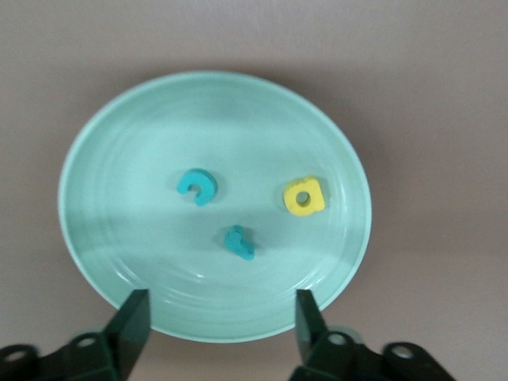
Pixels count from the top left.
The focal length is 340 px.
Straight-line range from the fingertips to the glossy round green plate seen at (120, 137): 117mm.
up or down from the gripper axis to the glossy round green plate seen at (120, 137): Up.
